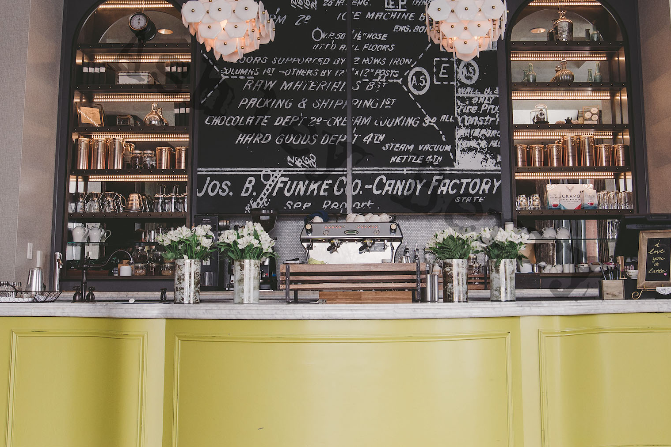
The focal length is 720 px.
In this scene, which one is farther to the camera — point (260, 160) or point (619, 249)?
point (260, 160)

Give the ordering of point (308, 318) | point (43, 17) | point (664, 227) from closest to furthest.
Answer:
point (308, 318) → point (664, 227) → point (43, 17)

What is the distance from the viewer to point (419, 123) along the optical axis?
568cm

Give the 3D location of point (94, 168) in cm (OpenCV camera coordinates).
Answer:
(-191, -44, 579)

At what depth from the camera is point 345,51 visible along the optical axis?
5.74m

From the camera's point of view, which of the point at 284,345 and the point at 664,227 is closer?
the point at 284,345

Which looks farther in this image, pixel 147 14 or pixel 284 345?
pixel 147 14

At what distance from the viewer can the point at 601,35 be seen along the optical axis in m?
5.84

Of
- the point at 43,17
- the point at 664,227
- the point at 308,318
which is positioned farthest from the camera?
the point at 43,17

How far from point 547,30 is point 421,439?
410cm

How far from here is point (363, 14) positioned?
5.75 metres

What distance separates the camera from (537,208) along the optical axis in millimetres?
5660

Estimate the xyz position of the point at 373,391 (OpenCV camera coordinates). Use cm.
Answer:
(16, 68, 297)

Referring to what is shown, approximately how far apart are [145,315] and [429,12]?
2066 mm

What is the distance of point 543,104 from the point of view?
5797 millimetres

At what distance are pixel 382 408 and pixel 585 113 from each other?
368cm

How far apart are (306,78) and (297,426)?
3.40 m

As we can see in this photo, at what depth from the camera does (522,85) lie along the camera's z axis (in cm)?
571

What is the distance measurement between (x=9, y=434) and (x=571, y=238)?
4.10 meters

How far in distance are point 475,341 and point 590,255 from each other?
291 cm

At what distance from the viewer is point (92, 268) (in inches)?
225

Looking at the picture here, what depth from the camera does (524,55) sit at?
5.79 m

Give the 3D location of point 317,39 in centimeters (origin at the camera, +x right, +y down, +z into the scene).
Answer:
(-15, -150, 575)
